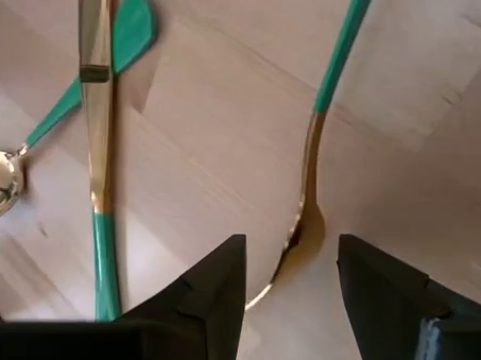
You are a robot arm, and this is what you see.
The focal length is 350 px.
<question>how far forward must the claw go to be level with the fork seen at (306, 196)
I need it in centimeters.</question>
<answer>1.6 cm</answer>
